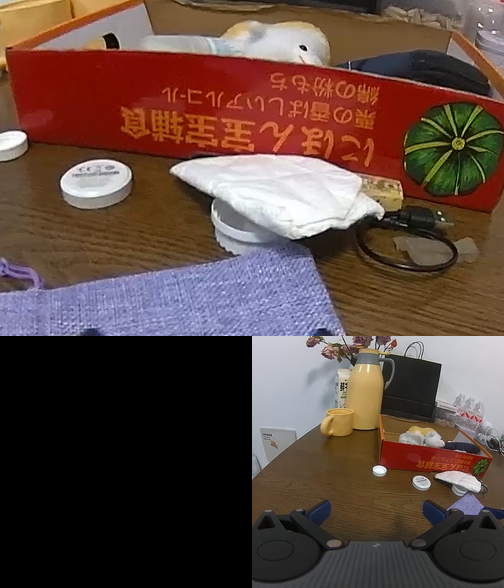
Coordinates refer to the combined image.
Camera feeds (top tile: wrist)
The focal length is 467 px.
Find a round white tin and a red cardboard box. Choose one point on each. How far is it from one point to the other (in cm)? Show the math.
Round white tin: pixel (95, 185), depth ≈ 24.5 cm
Red cardboard box: pixel (271, 119), depth ≈ 25.0 cm
Gap in the image plane ≈ 10.2 cm
Depth gap = 25.0 - 24.5 = 0.5 cm
Straight-line distance = √(gap in the image plane² + depth gap²) = √(10.2² + 0.5²) = 10.2 cm
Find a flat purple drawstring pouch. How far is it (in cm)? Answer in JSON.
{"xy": [157, 319], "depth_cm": 16.9}
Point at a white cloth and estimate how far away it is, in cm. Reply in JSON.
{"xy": [281, 187], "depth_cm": 20.1}
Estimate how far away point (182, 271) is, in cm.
19.0
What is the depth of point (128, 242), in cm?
21.9
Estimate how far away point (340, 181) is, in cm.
20.5
